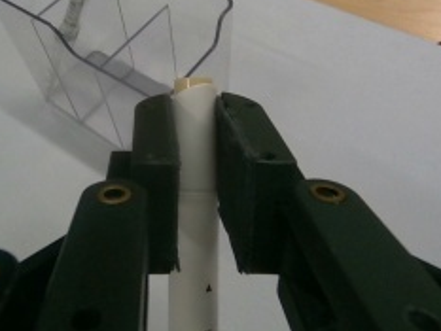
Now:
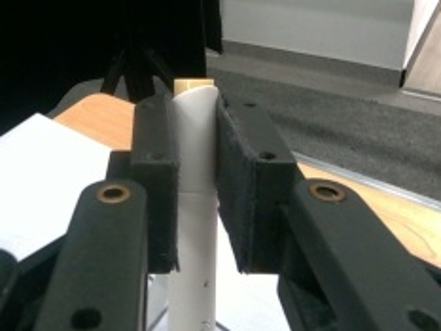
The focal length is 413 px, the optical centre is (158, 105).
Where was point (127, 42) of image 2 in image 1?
out of view
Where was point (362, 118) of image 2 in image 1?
out of view
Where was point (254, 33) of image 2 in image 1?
out of view
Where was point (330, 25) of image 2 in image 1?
out of view
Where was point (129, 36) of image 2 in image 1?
out of view
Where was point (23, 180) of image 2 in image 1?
out of view
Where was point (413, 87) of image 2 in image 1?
out of view
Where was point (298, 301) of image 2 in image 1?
on the gripper
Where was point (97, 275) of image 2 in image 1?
on the gripper
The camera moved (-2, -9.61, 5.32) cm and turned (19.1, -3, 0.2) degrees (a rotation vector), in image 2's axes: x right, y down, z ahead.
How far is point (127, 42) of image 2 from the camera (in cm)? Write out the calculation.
In image 1: out of view, so can't triangulate
Estimated depth ≈ 137.9 cm
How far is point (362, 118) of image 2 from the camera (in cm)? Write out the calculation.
In image 1: out of view, so can't triangulate
Estimated depth ≈ 138.9 cm
